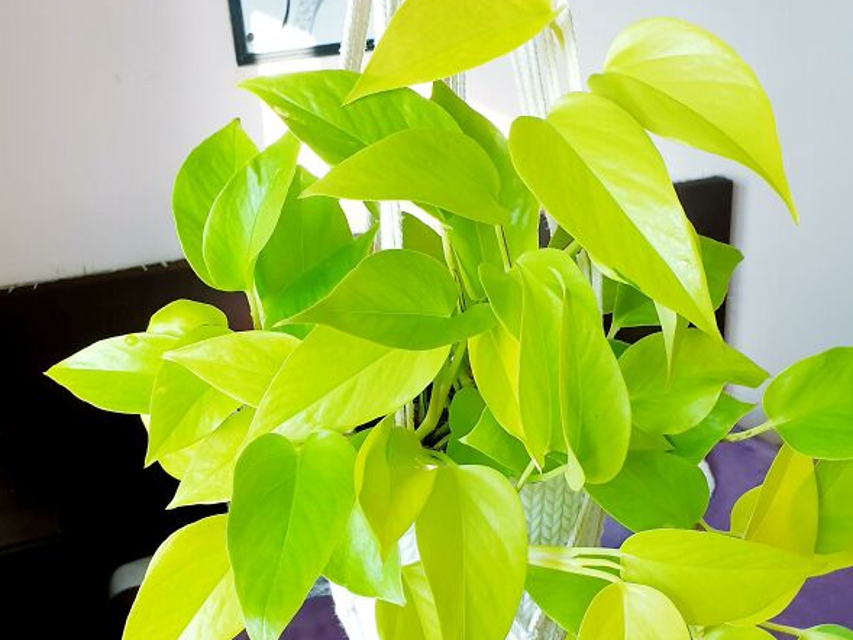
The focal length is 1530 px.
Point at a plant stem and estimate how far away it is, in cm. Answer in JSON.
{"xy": [440, 391], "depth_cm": 86.5}
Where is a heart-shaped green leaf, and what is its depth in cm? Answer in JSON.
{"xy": [613, 199], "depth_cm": 70.3}
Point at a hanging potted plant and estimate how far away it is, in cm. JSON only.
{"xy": [504, 414], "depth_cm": 77.0}
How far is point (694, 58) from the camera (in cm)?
74.3
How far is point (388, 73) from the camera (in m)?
0.701
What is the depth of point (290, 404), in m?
0.733
